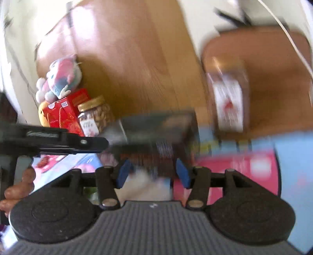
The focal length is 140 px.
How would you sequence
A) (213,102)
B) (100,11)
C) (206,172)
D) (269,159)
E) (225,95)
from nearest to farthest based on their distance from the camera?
(206,172) → (269,159) → (225,95) → (213,102) → (100,11)

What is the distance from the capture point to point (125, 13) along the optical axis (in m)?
0.339

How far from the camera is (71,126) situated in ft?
1.459

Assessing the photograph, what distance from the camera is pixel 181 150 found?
20.4 cm

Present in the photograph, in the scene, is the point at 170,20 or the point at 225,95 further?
the point at 170,20

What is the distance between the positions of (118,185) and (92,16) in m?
0.537

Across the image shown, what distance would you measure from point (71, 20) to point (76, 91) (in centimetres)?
31.0

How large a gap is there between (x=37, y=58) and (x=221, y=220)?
90.9 cm

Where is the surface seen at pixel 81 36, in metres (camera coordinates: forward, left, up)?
(0.421, 0.264, 0.328)

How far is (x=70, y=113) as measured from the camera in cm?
41.9

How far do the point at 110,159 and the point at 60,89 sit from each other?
32.5 centimetres

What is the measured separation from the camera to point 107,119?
42.3cm

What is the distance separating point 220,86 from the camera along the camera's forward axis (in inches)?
10.48

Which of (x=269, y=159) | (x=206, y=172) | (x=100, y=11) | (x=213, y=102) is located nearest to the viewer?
(x=206, y=172)

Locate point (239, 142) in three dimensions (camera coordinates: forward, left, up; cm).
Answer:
(26.3, -18.1, -3.4)

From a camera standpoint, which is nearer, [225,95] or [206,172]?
[206,172]

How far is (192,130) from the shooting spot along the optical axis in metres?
0.251

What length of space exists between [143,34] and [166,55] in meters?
0.095

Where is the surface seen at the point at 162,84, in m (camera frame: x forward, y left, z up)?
(0.424, -0.030, 0.123)

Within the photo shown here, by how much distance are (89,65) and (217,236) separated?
1.857ft

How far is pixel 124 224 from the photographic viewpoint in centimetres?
4.4

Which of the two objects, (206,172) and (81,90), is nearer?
(206,172)

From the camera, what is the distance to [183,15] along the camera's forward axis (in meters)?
0.304
